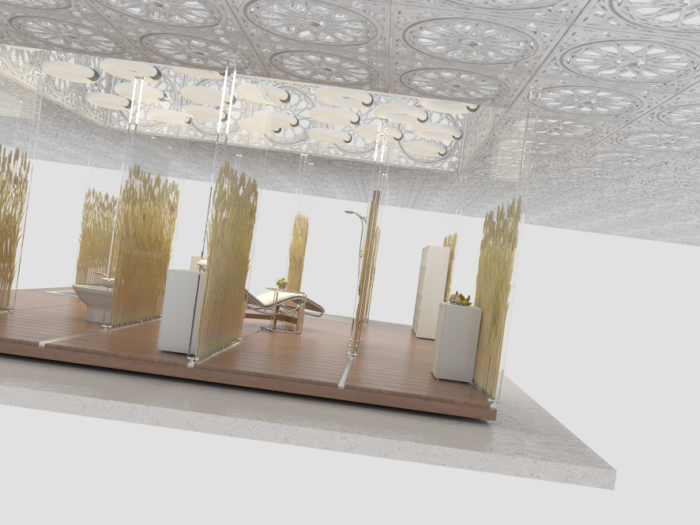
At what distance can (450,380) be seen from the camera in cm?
677

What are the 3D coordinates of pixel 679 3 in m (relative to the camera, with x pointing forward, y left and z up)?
(4.19, -1.99, 1.56)

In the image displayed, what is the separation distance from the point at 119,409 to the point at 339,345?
156 inches

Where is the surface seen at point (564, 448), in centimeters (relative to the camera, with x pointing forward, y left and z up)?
(512, -158, -138)

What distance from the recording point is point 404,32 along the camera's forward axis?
5384 millimetres

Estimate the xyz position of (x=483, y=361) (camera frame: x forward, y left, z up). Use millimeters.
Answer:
(6216, -1189, -890)

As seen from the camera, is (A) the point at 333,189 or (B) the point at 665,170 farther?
(A) the point at 333,189

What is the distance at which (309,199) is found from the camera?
1192 cm

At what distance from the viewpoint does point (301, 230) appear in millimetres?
11430

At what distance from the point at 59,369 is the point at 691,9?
17.1ft

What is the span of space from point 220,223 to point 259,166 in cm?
153

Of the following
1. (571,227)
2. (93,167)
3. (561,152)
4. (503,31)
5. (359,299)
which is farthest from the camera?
(571,227)

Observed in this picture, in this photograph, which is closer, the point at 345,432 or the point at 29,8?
the point at 345,432

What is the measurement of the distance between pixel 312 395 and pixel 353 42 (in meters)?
2.96

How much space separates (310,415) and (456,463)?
1.12 metres

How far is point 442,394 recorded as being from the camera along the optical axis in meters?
5.85

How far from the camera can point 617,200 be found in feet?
40.9

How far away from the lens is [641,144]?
7.96 meters

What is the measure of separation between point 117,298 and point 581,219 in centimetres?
1196

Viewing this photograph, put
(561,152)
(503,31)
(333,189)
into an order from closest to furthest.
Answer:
(503,31) < (561,152) < (333,189)

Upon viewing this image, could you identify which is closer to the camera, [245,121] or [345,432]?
[345,432]

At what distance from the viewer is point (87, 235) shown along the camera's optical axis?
40.2ft

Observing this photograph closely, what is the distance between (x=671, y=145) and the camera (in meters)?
7.81
